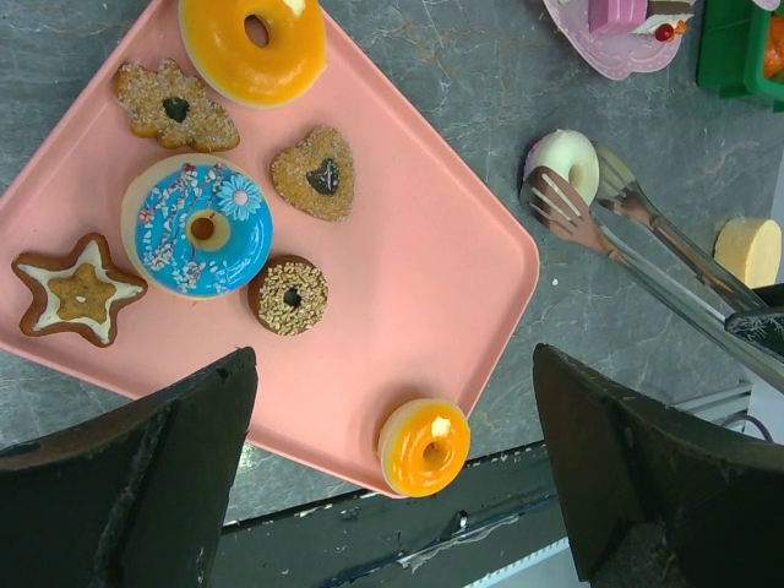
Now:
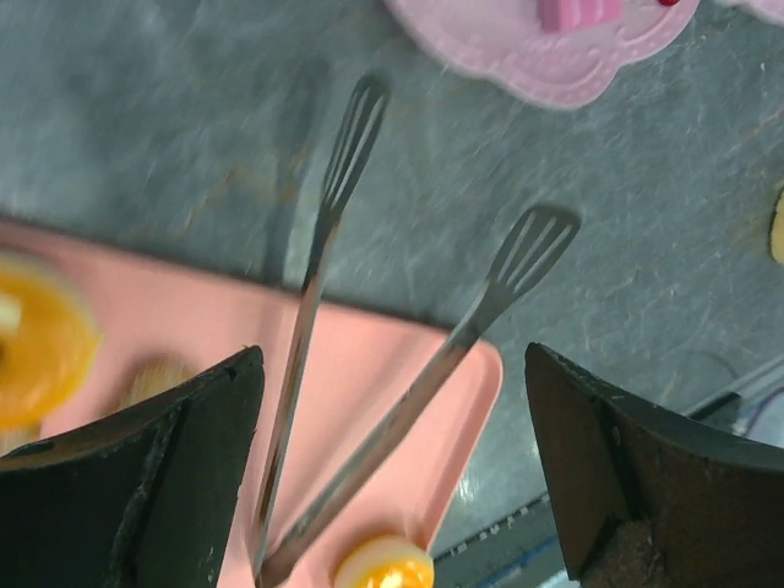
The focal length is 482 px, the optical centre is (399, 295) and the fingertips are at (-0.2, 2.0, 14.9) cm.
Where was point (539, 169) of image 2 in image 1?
[575, 127]
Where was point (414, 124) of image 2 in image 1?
[510, 53]
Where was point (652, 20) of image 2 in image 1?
[650, 52]
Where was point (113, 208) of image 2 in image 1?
[335, 9]
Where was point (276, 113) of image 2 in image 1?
[436, 2]
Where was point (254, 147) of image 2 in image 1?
[421, 16]
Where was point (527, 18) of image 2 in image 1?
[582, 19]
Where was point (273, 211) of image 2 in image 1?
[422, 65]
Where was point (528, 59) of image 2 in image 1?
[582, 40]
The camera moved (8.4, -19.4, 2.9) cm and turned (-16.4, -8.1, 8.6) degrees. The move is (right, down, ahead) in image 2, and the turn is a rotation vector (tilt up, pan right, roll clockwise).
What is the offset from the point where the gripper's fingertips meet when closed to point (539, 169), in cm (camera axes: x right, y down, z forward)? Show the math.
In image 1: (575, 127)
Lens distortion: small
Corrected for the turn = (575, 127) rotated by (16.4, 8.1, -8.6) degrees = (651, -109)
Parallax in y = -109 - 169 = -278 px
Pixels from centre = -109 - 295 = -404 px
Depth = (focal length * move down - pixels from centre * move ahead) / parallax = (482 * (-19.4) - (-404) * 2.9) / (-278) = (-9350.8 - (-1171.6)) / (-278) = -8179.2 / (-278) = 29.4 cm
Right of the camera = (x - centre x) * depth / focal length = (539 - 399) * 29.4 / 482 = 8.5 cm
Down from the camera = (y - centre y) * depth / focal length = (169 - 295) * 29.4 / 482 = -7.7 cm
Offset = (right, down, depth) - fingertips = (8.5, -7.7, 29.4) - (-0.2, 2.0, 14.9) = (8.7, -9.7, 14.5) cm
Would closing now pinch that exact spot? no
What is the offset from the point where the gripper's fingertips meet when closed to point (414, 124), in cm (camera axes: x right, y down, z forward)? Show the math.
In image 1: (510, 53)
Lens distortion: small
Corrected for the turn = (510, 53) rotated by (16.4, 8.1, -8.6) degrees = (559, -199)
Parallax in y = -199 - 124 = -323 px
Pixels from centre = -199 - 295 = -494 px
Depth = (focal length * move down - pixels from centre * move ahead) / parallax = (482 * (-19.4) - (-494) * 2.9) / (-323) = (-9350.8 - (-1432.6)) / (-323) = -7918.2 / (-323) = 24.5 cm
Right of the camera = (x - centre x) * depth / focal length = (414 - 399) * 24.5 / 482 = 0.8 cm
Down from the camera = (y - centre y) * depth / focal length = (124 - 295) * 24.5 / 482 = -8.7 cm
Offset = (right, down, depth) - fingertips = (0.8, -8.7, 24.5) - (-0.2, 2.0, 14.9) = (1.0, -10.7, 9.6) cm
Would closing now pinch that exact spot? no
